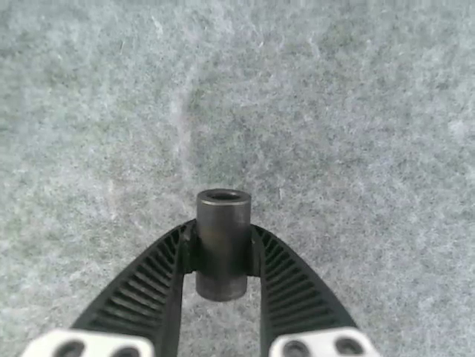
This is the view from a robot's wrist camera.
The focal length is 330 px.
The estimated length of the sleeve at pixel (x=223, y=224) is 1.6 in.
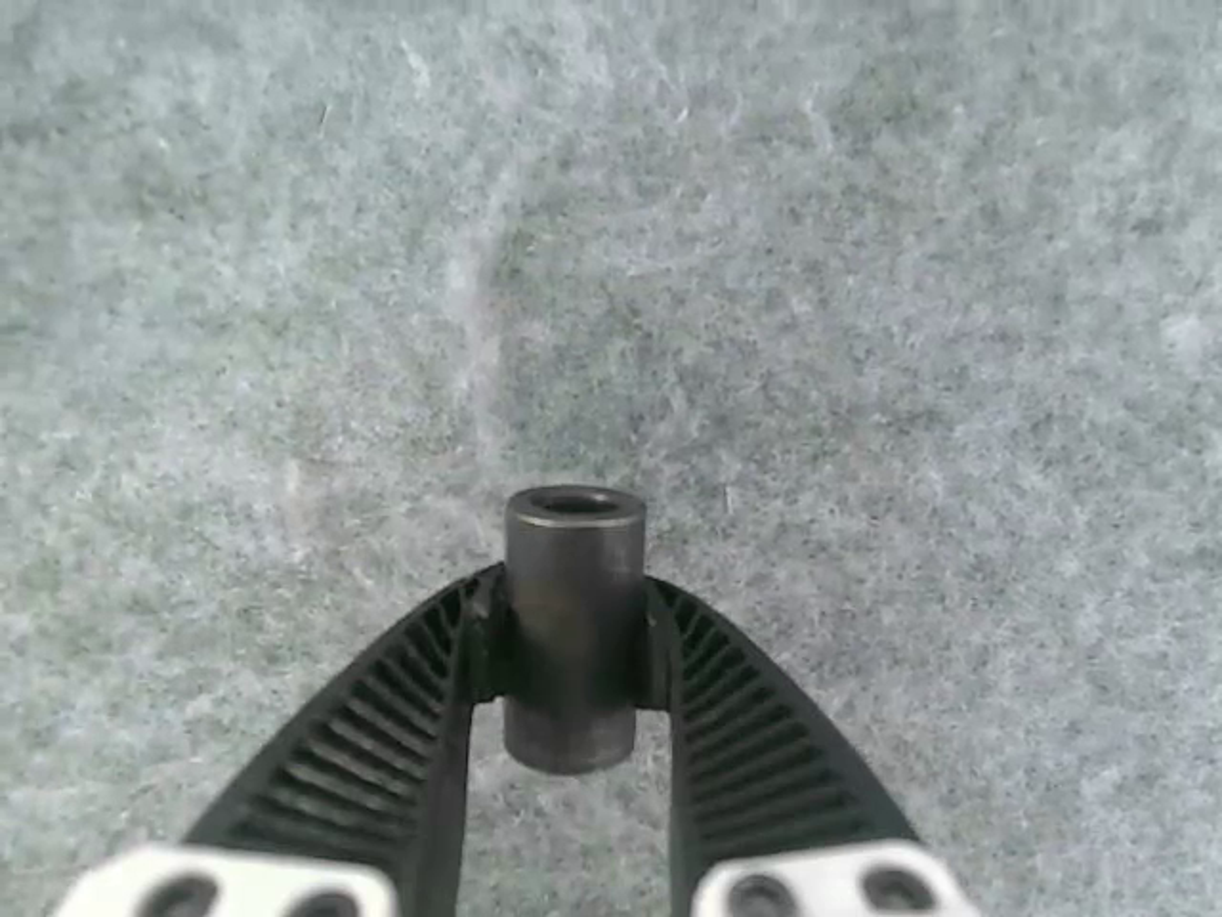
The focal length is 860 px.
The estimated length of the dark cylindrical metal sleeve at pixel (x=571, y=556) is 1.6 in.
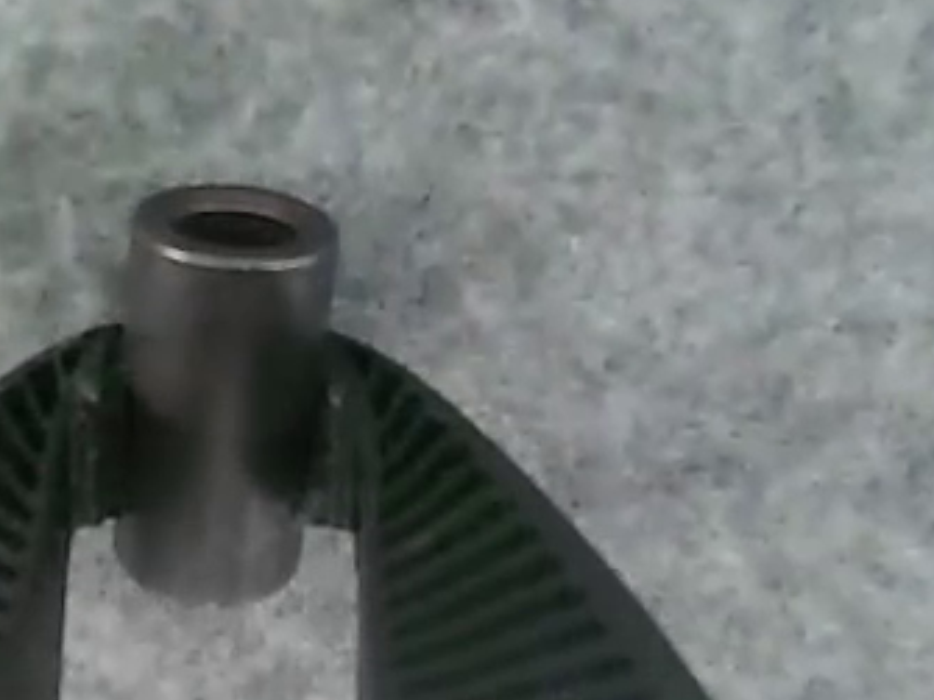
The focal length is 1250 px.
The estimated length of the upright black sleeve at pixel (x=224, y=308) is 1.5 in.
